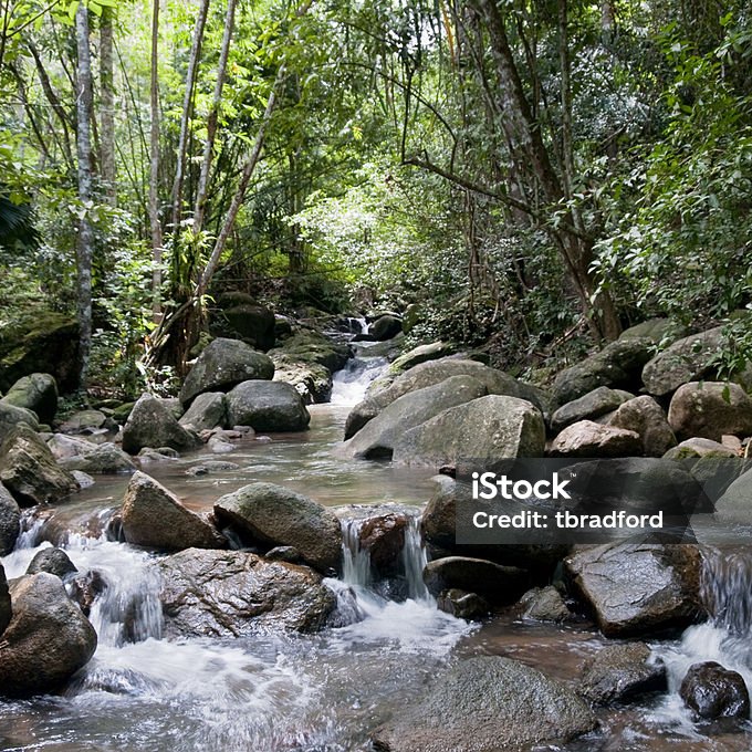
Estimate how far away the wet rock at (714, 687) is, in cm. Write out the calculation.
Endpoints: (679, 690), (748, 690)
True size ≈ 33.8 cm
Size in pixels = 748 - 679 = 69 px
Focal length ≈ 730 px
Distance = focal length · true size / size in pixels = 730 · 33.8 / 69 = 357.6 cm
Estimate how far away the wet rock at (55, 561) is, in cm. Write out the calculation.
Endpoints: (29, 564), (78, 571)
True size ≈ 33.7 cm
Size in pixels = √((78 - 29)² + (571 - 564)²) = 49 px
Distance = focal length · true size / size in pixels = 730 · 33.7 / 49 = 502.1 cm
